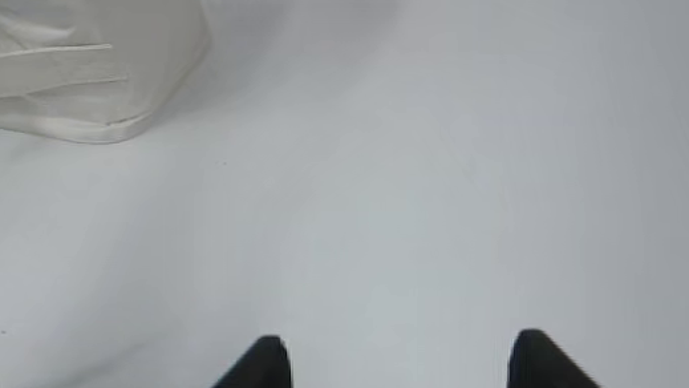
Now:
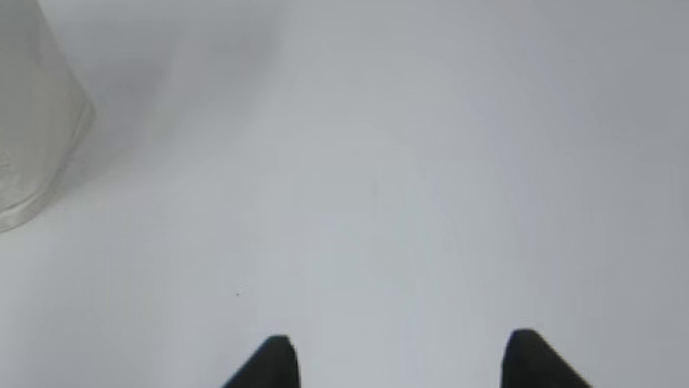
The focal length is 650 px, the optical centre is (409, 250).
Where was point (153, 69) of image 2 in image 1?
[274, 10]
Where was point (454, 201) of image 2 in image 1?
[550, 199]
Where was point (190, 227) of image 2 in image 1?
[284, 174]
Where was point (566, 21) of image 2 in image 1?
out of view
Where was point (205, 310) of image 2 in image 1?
[285, 258]
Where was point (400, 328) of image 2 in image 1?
[472, 317]
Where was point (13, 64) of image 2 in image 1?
out of view
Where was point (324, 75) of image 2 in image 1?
[441, 45]
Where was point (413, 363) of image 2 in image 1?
[479, 355]
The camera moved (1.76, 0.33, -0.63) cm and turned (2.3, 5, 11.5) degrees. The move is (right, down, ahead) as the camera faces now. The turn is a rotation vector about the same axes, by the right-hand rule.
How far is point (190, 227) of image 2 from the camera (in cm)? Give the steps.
Match in image 1: (284, 174)
Lens distortion: small
Corrected for the turn = (284, 174) rotated by (-2.3, -5, -11.5) degrees = (214, 231)
Disparity in x = 214 - 190 = 24 px
Pixels from centre = 214 - 409 = -195 px
Depth = (focal length * move right - pixels from centre * move ahead) / disparity = (650 * 1.76 - (-195) * (-0.63)) / 24 = (1144 - 122.85) / 24 = 1021.15 / 24 = 42.5 cm
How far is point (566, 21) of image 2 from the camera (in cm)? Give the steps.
Match in image 1: out of view, so can't triangulate
Estimated depth ≈ 54.0 cm
